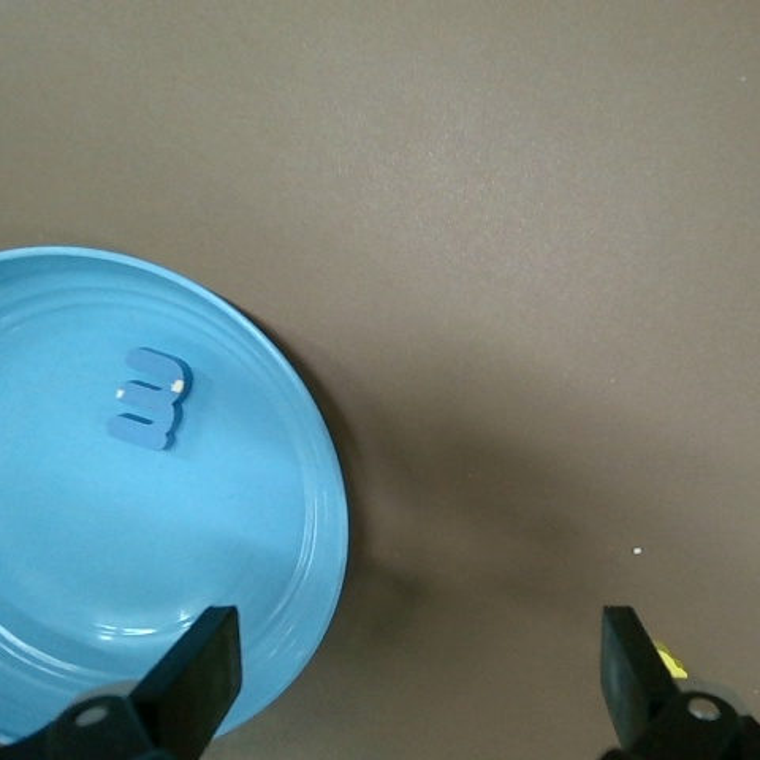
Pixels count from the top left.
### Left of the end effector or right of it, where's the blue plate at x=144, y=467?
left

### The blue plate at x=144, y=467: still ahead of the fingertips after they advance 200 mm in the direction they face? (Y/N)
N

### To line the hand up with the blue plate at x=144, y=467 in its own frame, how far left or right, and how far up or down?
115 mm left; 23 mm up

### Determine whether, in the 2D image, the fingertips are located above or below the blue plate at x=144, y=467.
below

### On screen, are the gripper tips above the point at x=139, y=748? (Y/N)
Y

